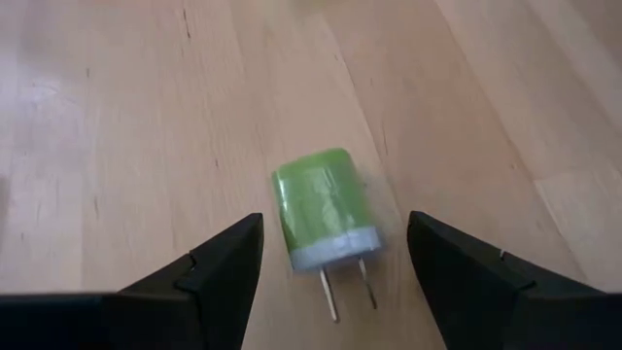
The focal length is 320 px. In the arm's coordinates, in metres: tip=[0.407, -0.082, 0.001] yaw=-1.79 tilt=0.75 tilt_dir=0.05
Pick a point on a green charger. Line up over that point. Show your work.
Green charger: pixel (321, 219)
Going straight down, the gripper lands at: (340, 226)
Error right in the image ~ -0.003 m
Error up in the image ~ -0.001 m
Image right, in the arm's axes = (cos(yaw), sin(yaw)) = (cos(-1.79), sin(-1.79)) = (-0.217, -0.976)
Image up, in the arm's axes = (-sin(yaw), cos(yaw)) = (0.976, -0.217)
Move = error right * image right + error up * image up = -0.003 * (-0.217, -0.976) + (-0.001) * (0.976, -0.217) = (0.000, 0.003) m
New position = tip + move = (0.407, -0.082) + (0.000, 0.003) = (0.407, -0.079) m
Distance to move = sqrt(0.000**2 + 0.003**2) = 0.003 m
Lined up before the move (within 0.02 m)? 0.003 < 0.02, so yes
